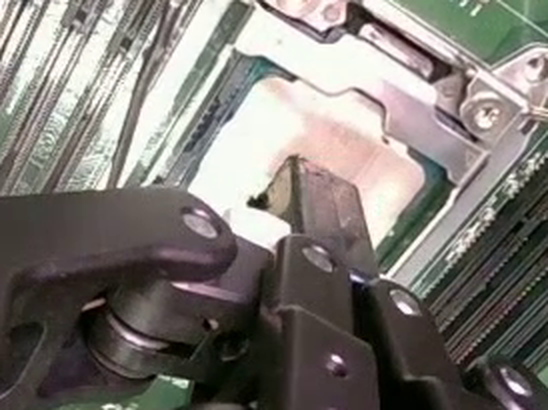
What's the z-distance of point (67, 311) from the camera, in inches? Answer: 3.9 inches.
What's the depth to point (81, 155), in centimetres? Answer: 17.6 centimetres or so.
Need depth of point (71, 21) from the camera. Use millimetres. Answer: Roughly 162 millimetres from the viewpoint.
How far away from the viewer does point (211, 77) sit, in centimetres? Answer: About 16.8 centimetres.
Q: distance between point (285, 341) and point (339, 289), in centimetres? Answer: Just about 2.8 centimetres.
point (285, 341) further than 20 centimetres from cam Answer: No
